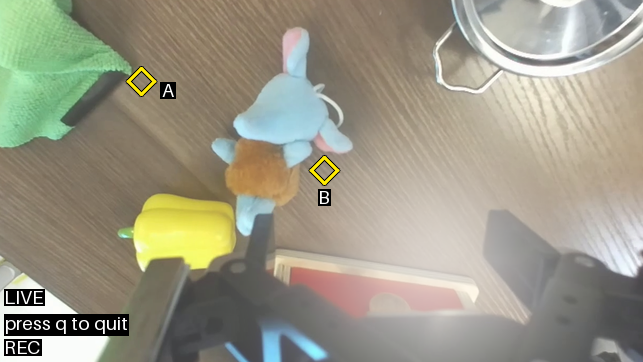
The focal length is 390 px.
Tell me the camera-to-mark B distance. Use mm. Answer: around 248 millimeters
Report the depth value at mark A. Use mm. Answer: around 229 millimeters
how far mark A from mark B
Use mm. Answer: around 121 millimeters
